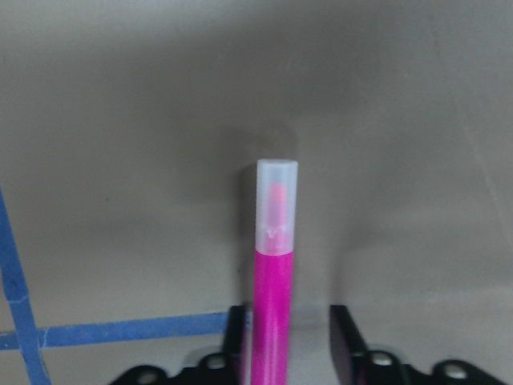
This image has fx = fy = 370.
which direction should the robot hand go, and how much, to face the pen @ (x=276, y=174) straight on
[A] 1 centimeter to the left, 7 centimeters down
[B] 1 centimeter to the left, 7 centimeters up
B
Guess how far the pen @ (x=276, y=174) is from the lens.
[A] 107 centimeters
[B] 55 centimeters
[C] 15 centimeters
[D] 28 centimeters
C
